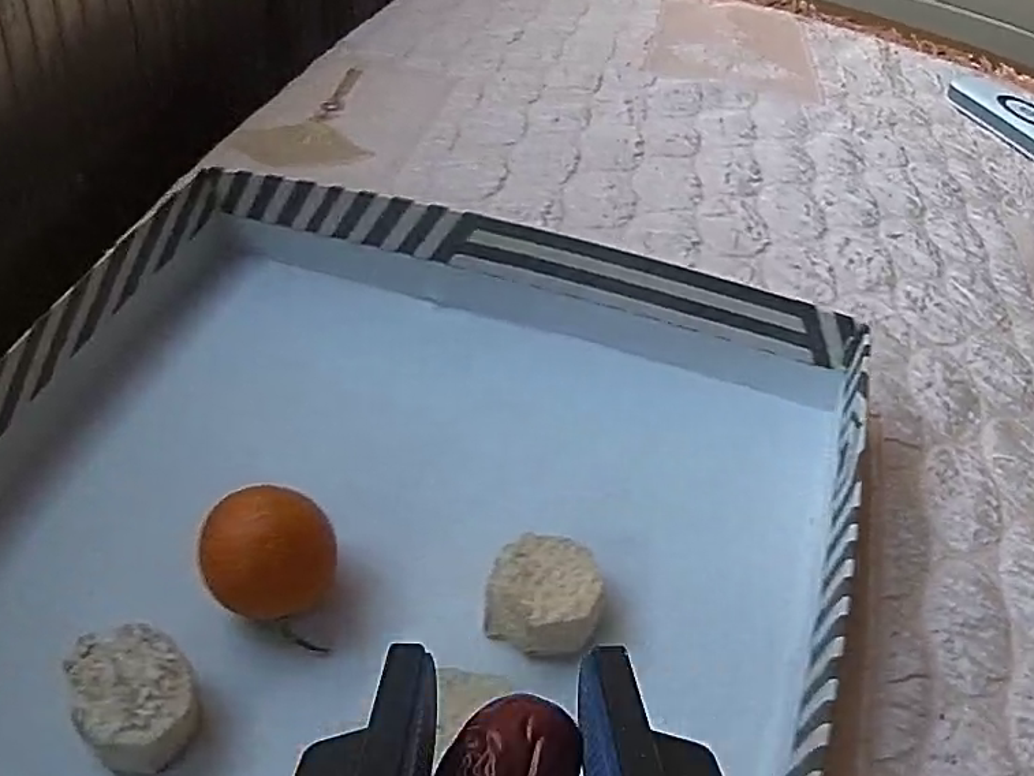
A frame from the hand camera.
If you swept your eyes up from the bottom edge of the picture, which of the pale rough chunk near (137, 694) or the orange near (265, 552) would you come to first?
the pale rough chunk
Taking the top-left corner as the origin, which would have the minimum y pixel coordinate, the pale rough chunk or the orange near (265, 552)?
the orange
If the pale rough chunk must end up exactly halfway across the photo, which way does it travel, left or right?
right
